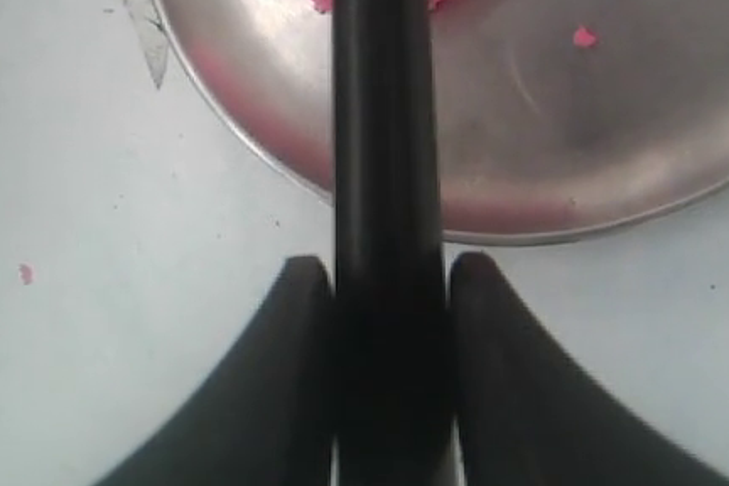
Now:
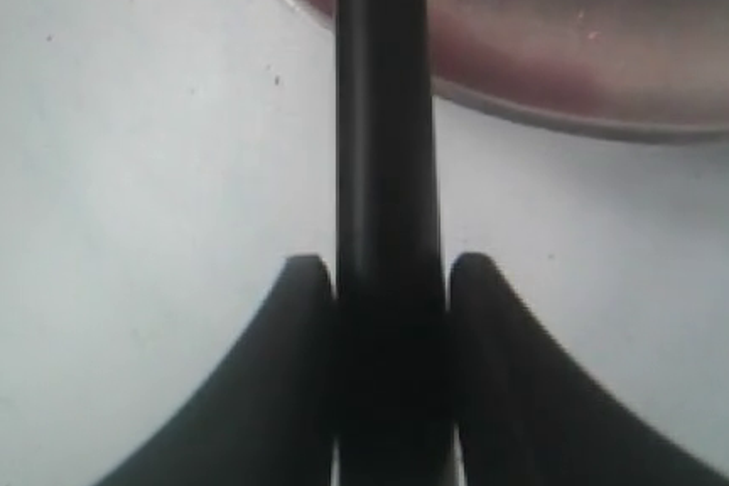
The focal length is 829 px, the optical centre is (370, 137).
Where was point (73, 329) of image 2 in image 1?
[140, 420]
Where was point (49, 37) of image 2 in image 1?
[115, 207]
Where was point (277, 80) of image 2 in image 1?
[277, 223]
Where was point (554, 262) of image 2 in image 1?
hidden
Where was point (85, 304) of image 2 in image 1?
[148, 400]
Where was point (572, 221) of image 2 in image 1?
hidden
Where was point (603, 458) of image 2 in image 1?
on the gripper
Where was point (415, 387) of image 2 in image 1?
on the gripper
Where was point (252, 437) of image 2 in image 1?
on the gripper
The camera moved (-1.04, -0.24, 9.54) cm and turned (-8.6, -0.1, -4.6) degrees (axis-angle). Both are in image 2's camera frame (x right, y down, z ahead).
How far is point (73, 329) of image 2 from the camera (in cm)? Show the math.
Same point in image 1: (140, 420)
Lens distortion: small
With the camera's turn undone = (140, 420) rotated by (8.6, 0.1, 4.6) degrees = (134, 269)
Shift in x = 134 − 73 = 61 px
Pixels from centre = 134 − 370 = -236 px
Depth = (focal length × move right − pixels from centre × move ahead) / shift = (829 × (-1.04) − (-236) × 9.54) / 61 = (-862.16 − (-2251.44)) / 61 = 1389.28 / 61 = 22.8 cm
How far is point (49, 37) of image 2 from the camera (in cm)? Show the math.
Same point in image 1: (115, 207)
Lens distortion: small
With the camera's turn undone = (115, 207) rotated by (8.6, 0.1, 4.6) degrees = (117, 62)
Shift in x = 117 − 49 = 68 px
Pixels from centre = 117 − 370 = -253 px
Depth = (focal length × move right − pixels from centre × move ahead) / shift = (829 × (-1.04) − (-253) × 9.54) / 68 = (-862.16 − (-2413.62)) / 68 = 1551.46 / 68 = 22.8 cm
